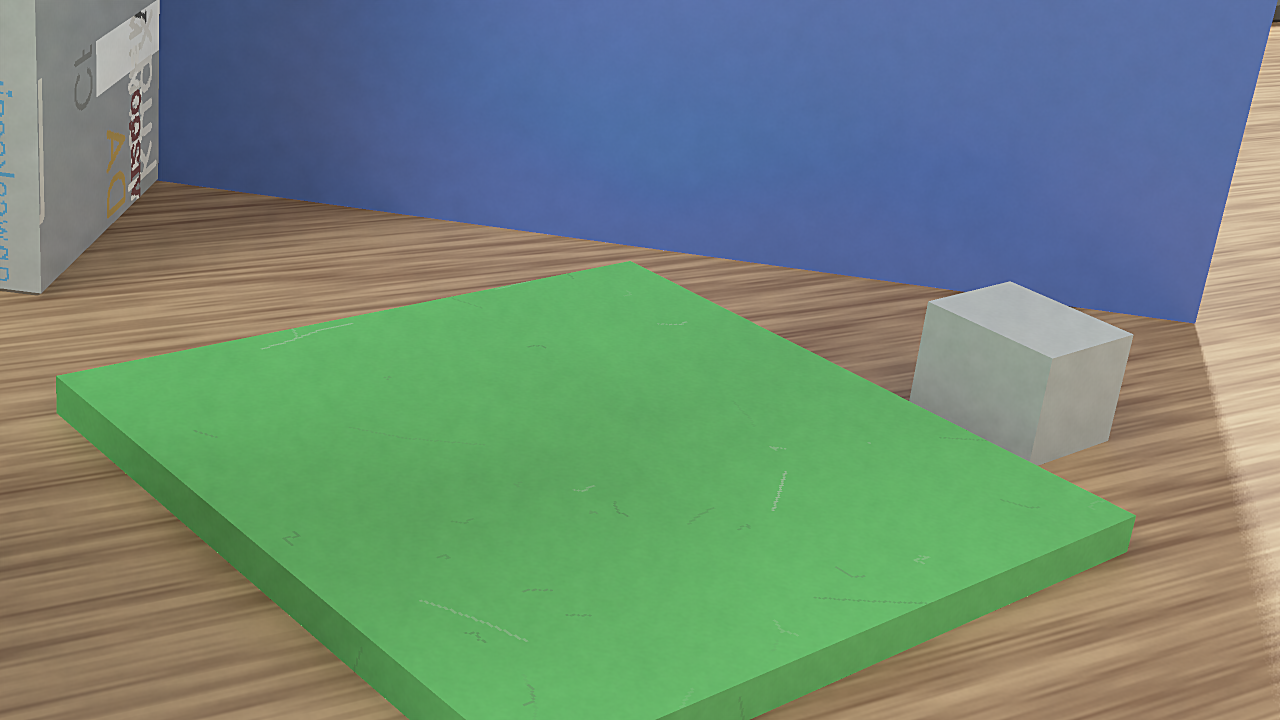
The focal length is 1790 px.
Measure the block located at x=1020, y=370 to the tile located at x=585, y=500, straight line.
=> 7.3cm
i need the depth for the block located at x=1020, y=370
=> 26.3cm
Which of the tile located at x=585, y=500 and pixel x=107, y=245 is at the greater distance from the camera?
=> pixel x=107, y=245
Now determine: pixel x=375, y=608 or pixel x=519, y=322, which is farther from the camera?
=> pixel x=519, y=322
